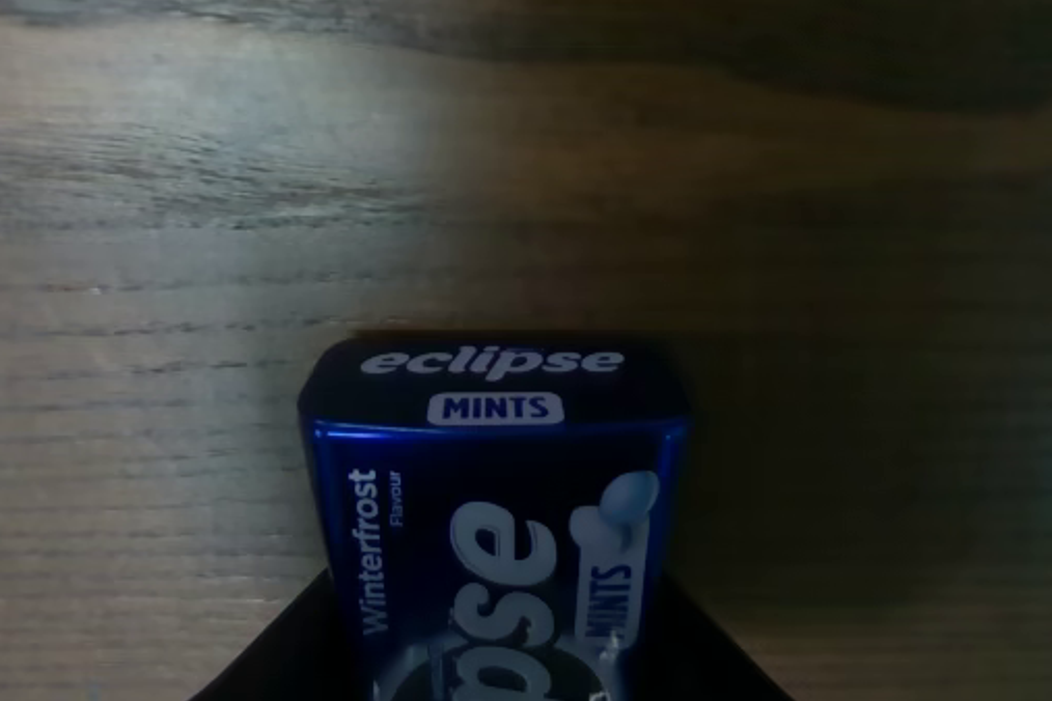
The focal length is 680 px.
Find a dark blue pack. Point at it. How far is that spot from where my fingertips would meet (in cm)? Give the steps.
Where the fingertips would meet: pixel (510, 567), depth ≈ 9.9 cm
Dark blue pack: pixel (496, 442), depth ≈ 6.3 cm
Forward = object depth - fingertip depth = 6.3 - 9.9 = -3.6 cm
Right of the fingertips ≈ -0.1 cm
Down from the fingertips ≈ -2.3 cm
Total distance = sqrt(forward^2 + right^2 + down^2) = sqrt((-3.6)^2 + (-0.1)^2 + (-2.3)^2) = 4.3 cm
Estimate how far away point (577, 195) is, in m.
0.077
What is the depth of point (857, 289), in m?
0.083
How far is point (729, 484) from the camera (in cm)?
9.4
